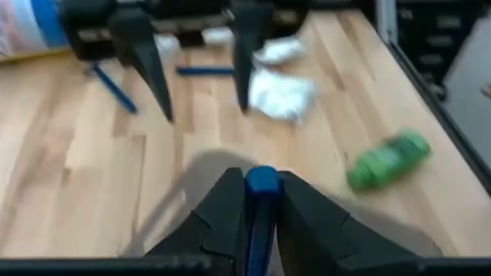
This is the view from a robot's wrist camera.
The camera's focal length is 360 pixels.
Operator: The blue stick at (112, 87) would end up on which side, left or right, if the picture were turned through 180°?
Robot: right
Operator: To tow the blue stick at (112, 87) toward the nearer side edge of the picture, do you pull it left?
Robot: yes
